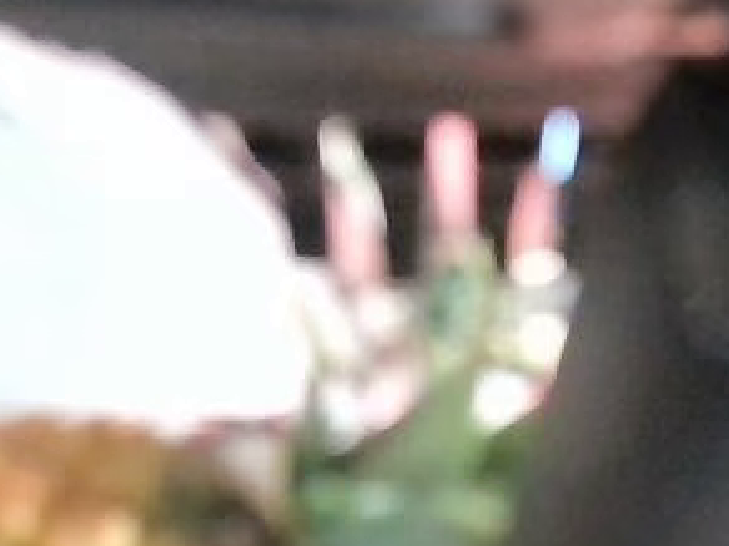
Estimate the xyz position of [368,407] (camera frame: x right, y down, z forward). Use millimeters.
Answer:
(1, 19, 105)

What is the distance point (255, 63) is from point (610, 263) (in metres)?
0.033

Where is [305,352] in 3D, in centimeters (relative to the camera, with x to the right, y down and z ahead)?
(-0.9, 1.2, 11.5)

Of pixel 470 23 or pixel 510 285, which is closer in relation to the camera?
pixel 470 23

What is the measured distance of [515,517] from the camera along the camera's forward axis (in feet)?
0.226

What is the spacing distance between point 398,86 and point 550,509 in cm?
3.9

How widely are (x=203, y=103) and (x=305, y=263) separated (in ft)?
0.176

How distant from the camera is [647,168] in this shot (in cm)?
5.2

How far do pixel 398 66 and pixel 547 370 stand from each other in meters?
0.037

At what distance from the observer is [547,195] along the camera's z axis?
0.392 feet

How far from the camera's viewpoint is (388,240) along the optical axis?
0.424 feet

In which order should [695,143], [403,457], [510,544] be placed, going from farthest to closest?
[403,457] → [510,544] → [695,143]

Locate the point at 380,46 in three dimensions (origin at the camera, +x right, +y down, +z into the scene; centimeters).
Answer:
(0.1, -1.7, 5.8)

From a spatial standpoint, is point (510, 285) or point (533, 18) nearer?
point (533, 18)

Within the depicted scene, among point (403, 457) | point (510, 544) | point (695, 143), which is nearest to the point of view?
point (695, 143)

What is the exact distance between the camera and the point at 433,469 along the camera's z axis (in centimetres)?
9.7

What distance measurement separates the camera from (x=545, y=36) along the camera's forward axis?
0.055 meters

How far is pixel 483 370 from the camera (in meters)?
0.105

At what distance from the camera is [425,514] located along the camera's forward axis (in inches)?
3.70

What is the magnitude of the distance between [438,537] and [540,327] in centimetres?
3.7

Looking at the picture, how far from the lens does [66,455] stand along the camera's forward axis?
0.297ft

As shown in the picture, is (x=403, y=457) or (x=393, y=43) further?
(x=403, y=457)
